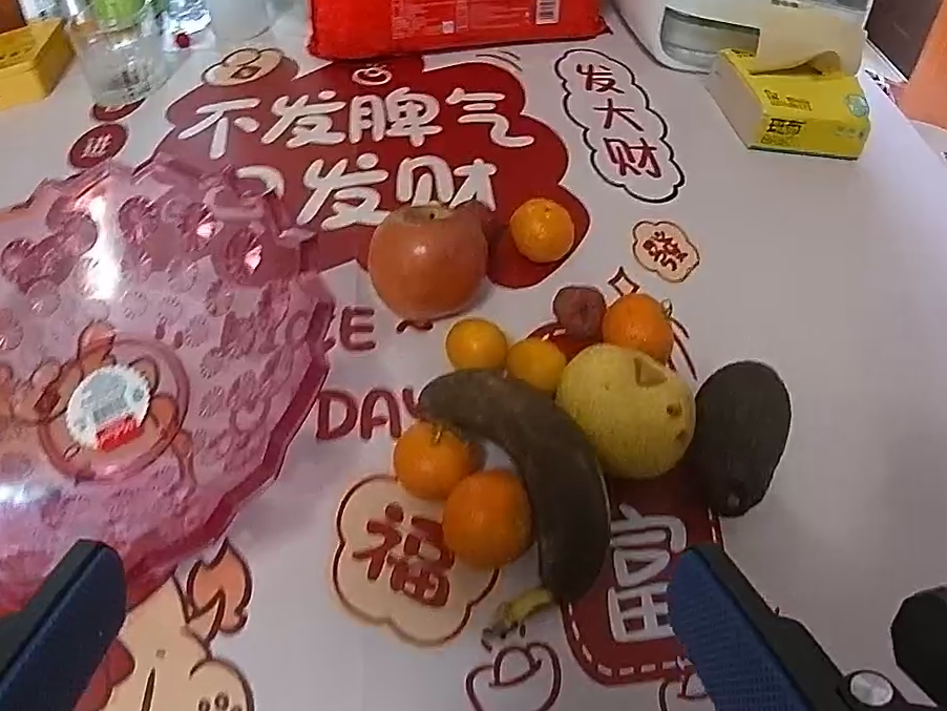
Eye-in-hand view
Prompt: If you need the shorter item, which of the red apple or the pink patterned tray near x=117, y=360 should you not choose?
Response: The pink patterned tray

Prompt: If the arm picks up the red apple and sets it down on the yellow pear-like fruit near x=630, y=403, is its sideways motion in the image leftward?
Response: No

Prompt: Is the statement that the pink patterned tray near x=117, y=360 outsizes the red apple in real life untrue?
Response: No

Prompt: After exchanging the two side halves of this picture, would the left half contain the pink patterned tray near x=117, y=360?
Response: No

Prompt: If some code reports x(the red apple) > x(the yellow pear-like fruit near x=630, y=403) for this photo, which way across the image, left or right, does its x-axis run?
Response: Left

